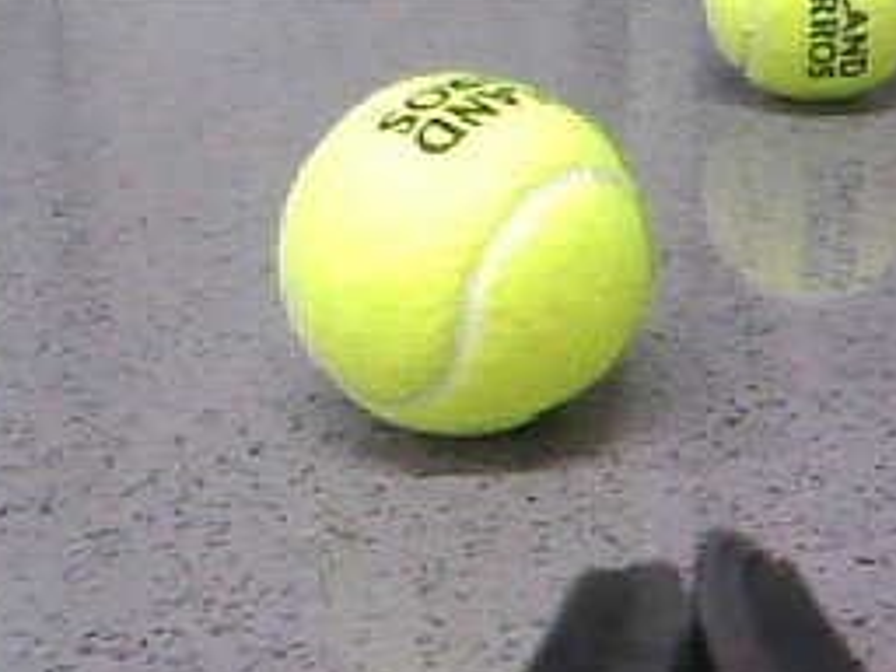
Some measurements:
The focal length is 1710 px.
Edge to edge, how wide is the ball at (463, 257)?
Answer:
6.7 centimetres
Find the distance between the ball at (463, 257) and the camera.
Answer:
29.6 centimetres
